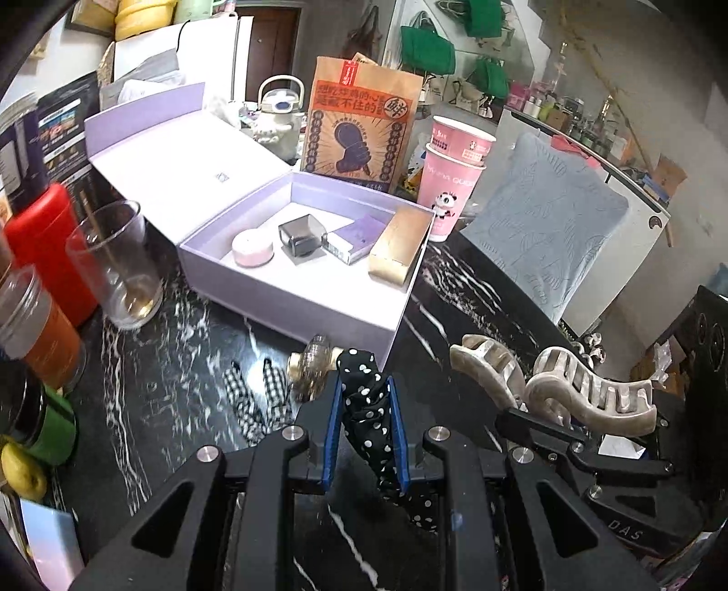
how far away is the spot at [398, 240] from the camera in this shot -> 305 mm
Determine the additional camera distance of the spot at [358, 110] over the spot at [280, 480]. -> 262 mm
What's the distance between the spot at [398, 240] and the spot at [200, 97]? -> 415 mm
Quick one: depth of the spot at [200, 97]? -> 306 mm
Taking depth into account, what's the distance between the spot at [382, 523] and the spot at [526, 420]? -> 131 mm
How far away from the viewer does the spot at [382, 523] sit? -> 156 mm
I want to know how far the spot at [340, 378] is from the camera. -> 113 mm
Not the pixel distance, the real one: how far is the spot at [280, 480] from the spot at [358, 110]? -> 414 mm
